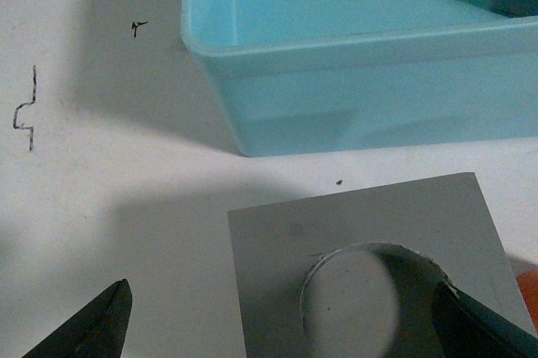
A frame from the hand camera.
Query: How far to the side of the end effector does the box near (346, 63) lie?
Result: 3.0 cm right
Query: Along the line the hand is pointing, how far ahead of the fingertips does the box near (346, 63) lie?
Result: 6.5 cm
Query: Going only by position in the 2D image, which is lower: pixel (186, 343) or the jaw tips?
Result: pixel (186, 343)
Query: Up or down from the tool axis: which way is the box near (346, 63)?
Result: up
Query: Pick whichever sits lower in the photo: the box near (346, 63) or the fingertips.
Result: the fingertips
